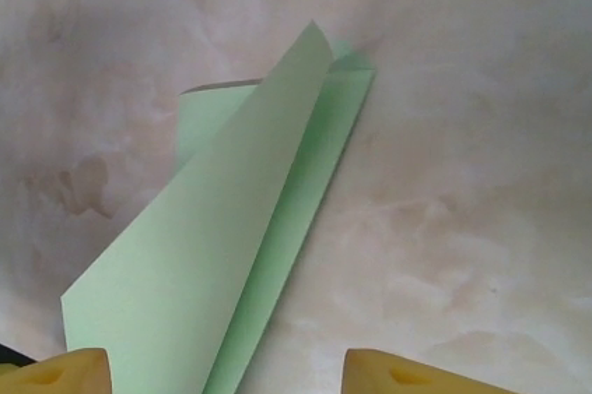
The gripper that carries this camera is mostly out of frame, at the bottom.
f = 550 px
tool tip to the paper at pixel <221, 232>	2.1 inches.
